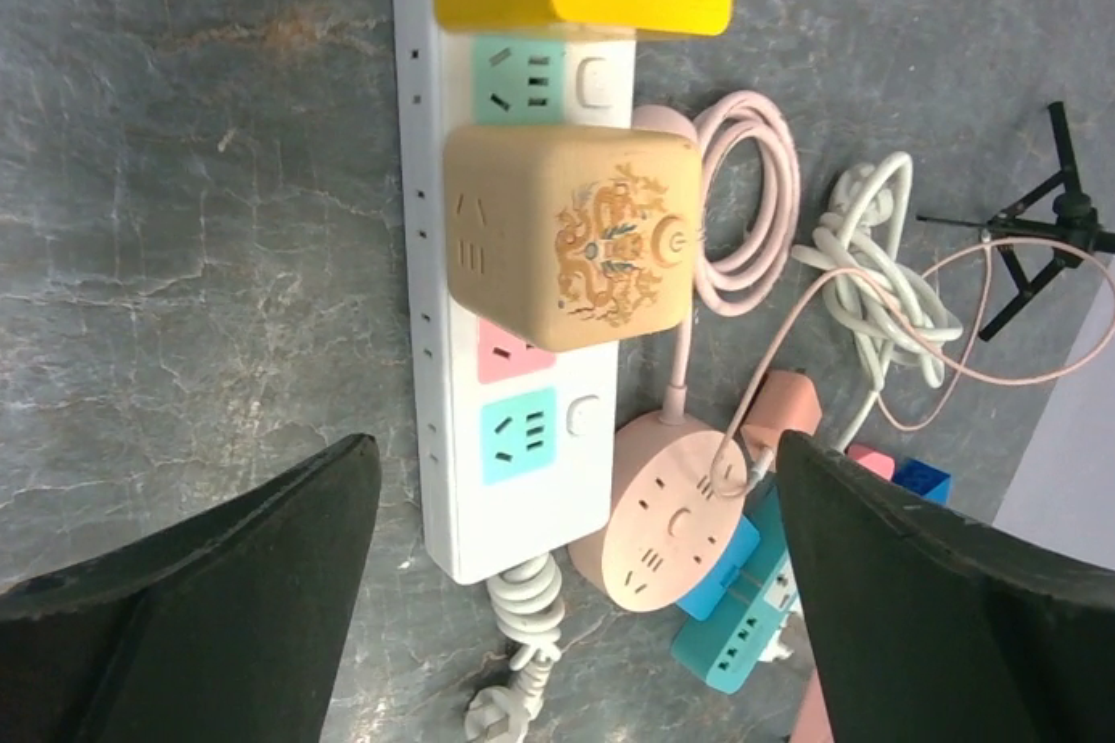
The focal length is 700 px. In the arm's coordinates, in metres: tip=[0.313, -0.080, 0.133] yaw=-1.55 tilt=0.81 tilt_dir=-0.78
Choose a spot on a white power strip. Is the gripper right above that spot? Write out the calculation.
White power strip: pixel (514, 404)
Spot straight below the gripper: (360, 315)
Gap right in the picture ≈ 0.043 m
Gap up in the picture ≈ -0.036 m
Picture right, in the arm's axes = (cos(yaw), sin(yaw)) = (cos(-1.55), sin(-1.55)) = (0.021, -1.000)
Picture up, in the arm's axes = (-sin(yaw), cos(yaw)) = (1.000, 0.021)
Move = gap right × picture right + gap up × picture up = 0.043 × (0.021, -1.000) + (-0.036) × (1.000, 0.021) = (-0.035, -0.044) m
Target = tip + move = (0.313, -0.080) + (-0.035, -0.044) = (0.278, -0.124) m
Distance to move = √((-0.035)² + (-0.044)²) = 0.056 m
Lined up (within 0.02 m)? 0.056 ≥ 0.02, so no
